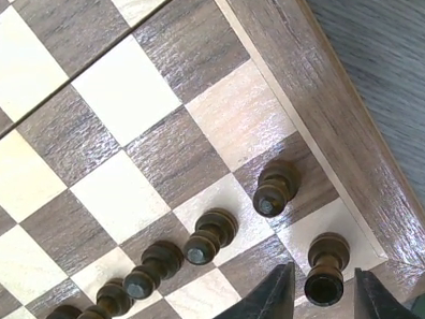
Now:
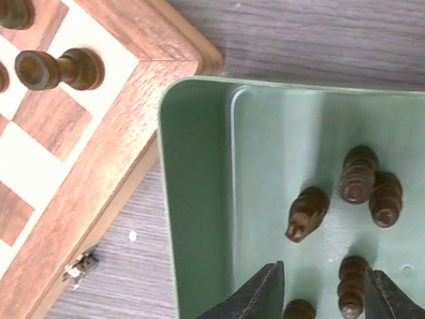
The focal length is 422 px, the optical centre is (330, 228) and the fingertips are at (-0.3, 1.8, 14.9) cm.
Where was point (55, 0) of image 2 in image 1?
[328, 185]
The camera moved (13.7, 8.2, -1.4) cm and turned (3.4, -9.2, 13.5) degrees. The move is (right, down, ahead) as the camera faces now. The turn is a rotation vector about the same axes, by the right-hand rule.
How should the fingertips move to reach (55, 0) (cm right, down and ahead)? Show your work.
In image 1: (328, 185)
Lens distortion: small
Without the rotation = (328, 185) rotated by (-3.4, 9.2, -13.5) degrees = (388, 203)
Disparity in x = 388 - 55 = 333 px
Pixels from centre = 388 - 330 = 58 px
Depth = (focal length * move right - pixels from centre * move ahead) / disparity = (422 * 13.7 - 58 * (-1.4)) / 333 = (5781.4 - (-81.2)) / 333 = 5862.6 / 333 = 17.6 cm
Right of the camera ≈ -11.6 cm
Down from the camera ≈ -9.6 cm
Offset = (right, down, depth) - fingertips = (-11.6, -9.6, 17.6) - (-0.3, 1.8, 14.9) = (-11.3, -11.4, 2.7) cm
Between the fingers? no
